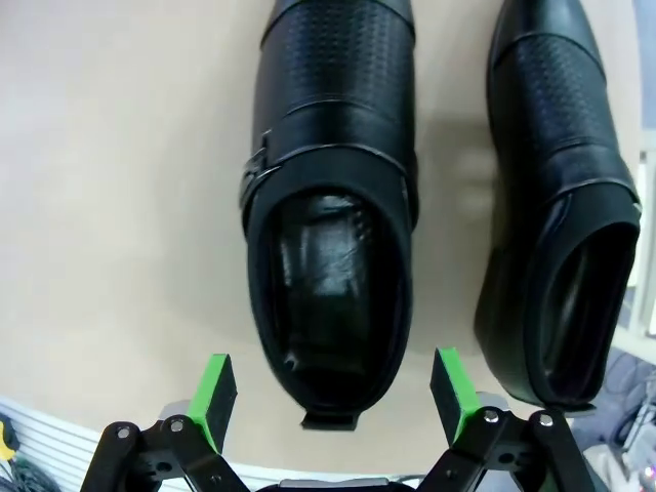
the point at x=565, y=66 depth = 6.0 inches
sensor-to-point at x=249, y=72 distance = 8.2 inches
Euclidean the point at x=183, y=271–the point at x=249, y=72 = 5.4 inches
